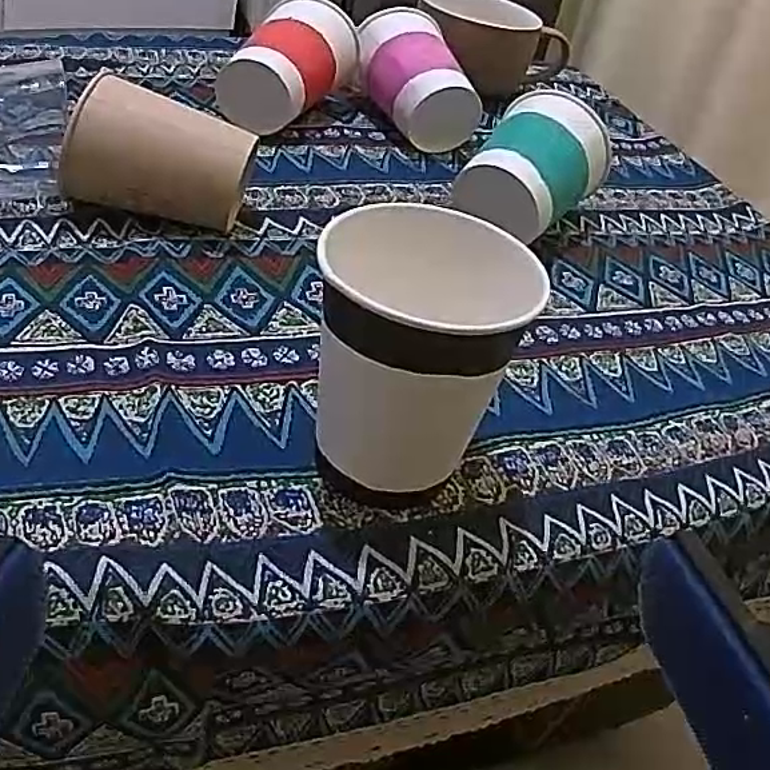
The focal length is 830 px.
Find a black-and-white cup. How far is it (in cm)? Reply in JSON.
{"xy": [429, 295], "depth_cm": 25.6}
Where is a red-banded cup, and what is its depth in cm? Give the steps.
Pixel: (295, 60)
Edge pixels: (253, 33), (320, 100)
Apparent size = √((320 - 253)² + (100 - 33)²) = 95 px
Physical size ≈ 6.0 cm
Distance from the camera = focal length × physical size / apparent size = 830 × 6.0 / 95 = 52.4 cm
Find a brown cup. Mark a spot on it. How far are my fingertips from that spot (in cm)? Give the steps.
Where the fingertips would meet: at (344, 539), depth ≈ 13.1 cm
Brown cup: at (140, 151), depth ≈ 37.2 cm
Ahead = object depth - fingertip depth = 37.2 - 13.1 = 24.1 cm
Right of the fingertips ≈ -9.6 cm
Down from the fingertips ≈ -11.5 cm
Distance = √(ahead² + right² + down²) = √(24.1² + (-9.6)² + (-11.5)²) = 28.4 cm
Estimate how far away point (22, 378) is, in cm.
30.7
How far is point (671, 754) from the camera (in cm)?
63.8
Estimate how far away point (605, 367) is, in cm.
38.4
